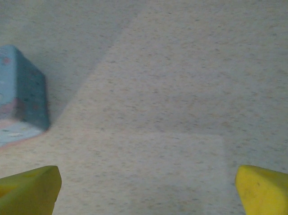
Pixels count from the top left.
Compared with the jaws, the box at [20, 106] is off to the left.
Looking down the gripper's axis, the fingertips are behind the box at [20, 106] by 14 centimeters.
